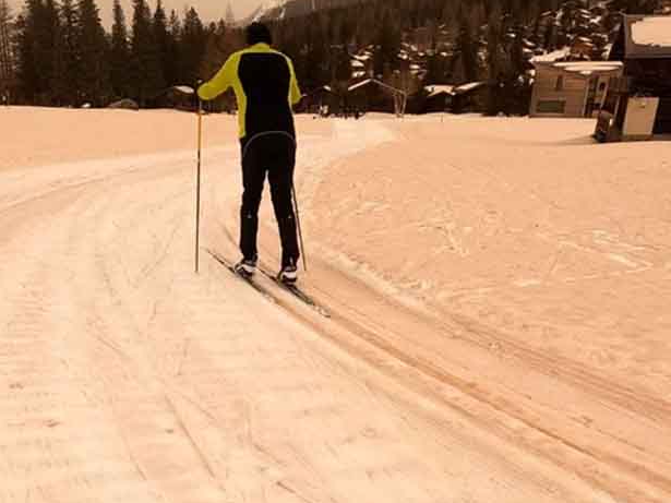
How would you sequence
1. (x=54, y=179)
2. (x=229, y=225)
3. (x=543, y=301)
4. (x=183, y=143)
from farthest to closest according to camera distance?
1. (x=183, y=143)
2. (x=54, y=179)
3. (x=229, y=225)
4. (x=543, y=301)

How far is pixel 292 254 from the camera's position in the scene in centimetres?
495

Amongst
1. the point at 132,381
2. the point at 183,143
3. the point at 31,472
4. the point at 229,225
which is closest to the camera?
the point at 31,472

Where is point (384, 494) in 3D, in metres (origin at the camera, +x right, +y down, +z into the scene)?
(0.18, 1.04, 2.42)

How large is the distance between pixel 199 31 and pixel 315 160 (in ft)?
205

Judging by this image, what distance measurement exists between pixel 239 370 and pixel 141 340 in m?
0.74

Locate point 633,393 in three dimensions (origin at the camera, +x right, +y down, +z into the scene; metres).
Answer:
(1.65, 0.84, 3.72)

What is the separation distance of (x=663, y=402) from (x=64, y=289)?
4.11 meters

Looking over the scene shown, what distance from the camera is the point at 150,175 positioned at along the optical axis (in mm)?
10599

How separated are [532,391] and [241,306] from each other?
203 centimetres

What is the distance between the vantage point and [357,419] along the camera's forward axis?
295 cm

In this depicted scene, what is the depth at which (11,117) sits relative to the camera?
23.9m

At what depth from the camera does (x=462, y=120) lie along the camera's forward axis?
58548 mm

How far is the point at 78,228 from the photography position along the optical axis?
6077 mm

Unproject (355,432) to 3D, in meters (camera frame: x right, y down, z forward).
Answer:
(0.07, 0.92, 2.83)

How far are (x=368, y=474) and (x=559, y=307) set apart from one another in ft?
9.53

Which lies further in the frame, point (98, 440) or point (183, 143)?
point (183, 143)

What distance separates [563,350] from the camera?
4208mm

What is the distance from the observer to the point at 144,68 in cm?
5916

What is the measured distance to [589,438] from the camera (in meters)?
3.18

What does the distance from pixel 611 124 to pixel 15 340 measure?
3510cm

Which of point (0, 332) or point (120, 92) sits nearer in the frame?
point (0, 332)

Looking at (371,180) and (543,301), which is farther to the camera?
(371,180)
